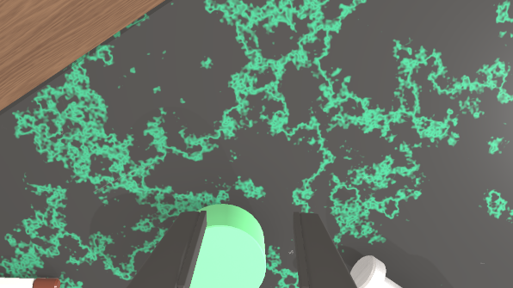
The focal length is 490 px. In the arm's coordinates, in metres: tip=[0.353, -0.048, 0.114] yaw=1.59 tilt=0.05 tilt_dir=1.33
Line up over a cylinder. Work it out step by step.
Cylinder: at (230, 250)
Where the gripper would land: (247, 114)
Gap right in the image ≈ -0.008 m
Gap up in the image ≈ -0.064 m
Image right, in the arm's axes = (cos(yaw), sin(yaw)) = (cos(1.59), sin(1.59)) = (-0.019, 1.000)
Image up, in the arm's axes = (-sin(yaw), cos(yaw)) = (-1.000, -0.019)
Move = gap right × image right + gap up × image up = -0.008 × (-0.019, 1.000) + (-0.064) × (-1.000, -0.019) = (0.064, -0.007) m
New position = tip + move = (0.353, -0.048) + (0.064, -0.007) = (0.417, -0.055) m
Distance to move = √(0.064² + (-0.007)²) = 0.064 m
Lined up before moving (within 0.02 m)? 0.064 ≥ 0.02, so no
